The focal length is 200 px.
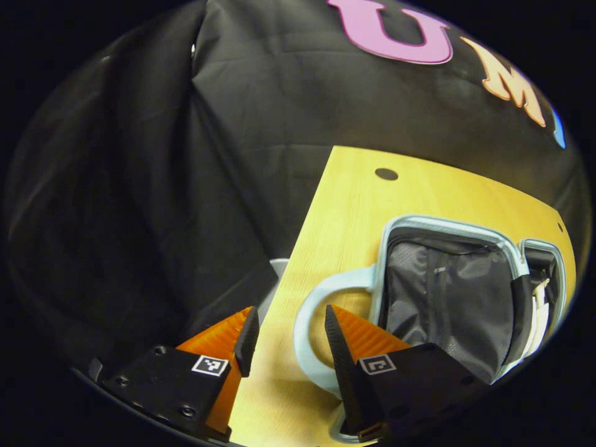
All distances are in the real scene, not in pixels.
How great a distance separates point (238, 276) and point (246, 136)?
1.959 ft

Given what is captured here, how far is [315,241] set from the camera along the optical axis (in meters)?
0.293

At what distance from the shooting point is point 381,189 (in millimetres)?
371

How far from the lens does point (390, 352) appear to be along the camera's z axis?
0.217 ft

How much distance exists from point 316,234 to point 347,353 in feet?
0.761

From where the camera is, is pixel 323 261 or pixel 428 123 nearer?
pixel 323 261

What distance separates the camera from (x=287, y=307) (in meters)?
0.219

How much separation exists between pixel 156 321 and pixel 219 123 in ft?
2.461

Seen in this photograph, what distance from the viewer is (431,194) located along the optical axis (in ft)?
1.158

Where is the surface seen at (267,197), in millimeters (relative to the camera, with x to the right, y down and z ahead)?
(-112, -110, 713)

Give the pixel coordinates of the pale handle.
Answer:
(302, 329)

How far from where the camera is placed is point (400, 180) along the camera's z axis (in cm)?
39.0

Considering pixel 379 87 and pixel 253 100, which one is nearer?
pixel 379 87

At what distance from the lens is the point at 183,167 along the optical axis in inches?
18.96

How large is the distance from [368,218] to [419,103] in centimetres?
39.7

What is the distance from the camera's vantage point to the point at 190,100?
0.402 metres

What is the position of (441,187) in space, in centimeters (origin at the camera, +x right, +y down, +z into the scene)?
(33.7, -9.6, 37.0)

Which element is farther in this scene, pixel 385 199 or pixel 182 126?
pixel 182 126
